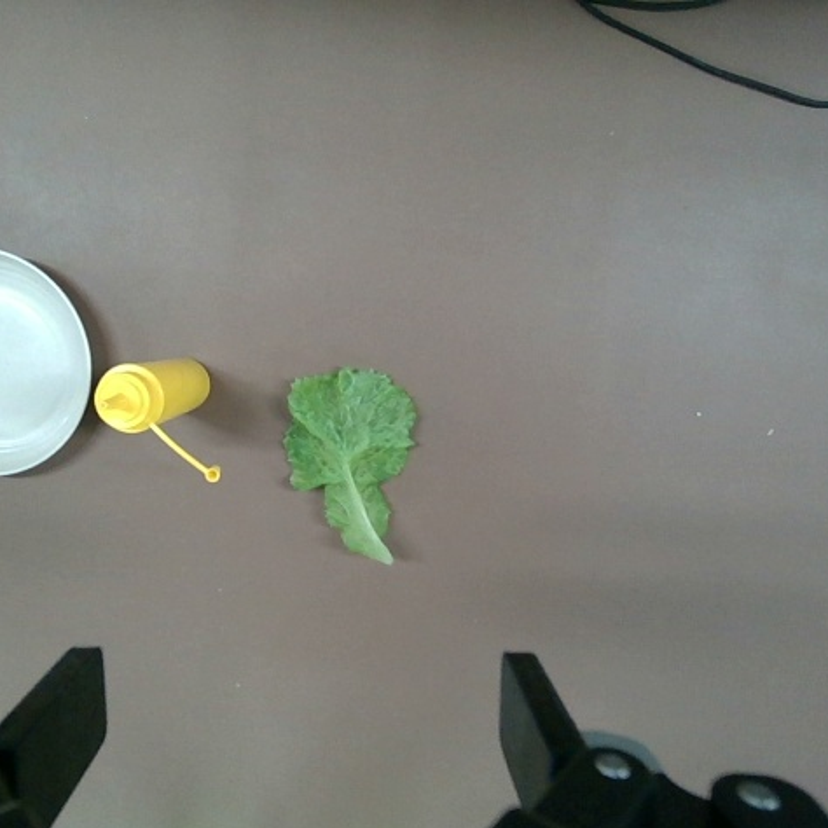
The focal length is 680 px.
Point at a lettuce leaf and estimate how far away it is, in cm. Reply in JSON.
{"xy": [346, 441], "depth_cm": 58.7}
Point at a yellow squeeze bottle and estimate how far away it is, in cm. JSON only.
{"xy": [137, 397], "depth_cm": 46.3}
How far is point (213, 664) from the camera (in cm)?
64.5
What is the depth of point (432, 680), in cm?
63.9
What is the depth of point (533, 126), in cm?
55.9
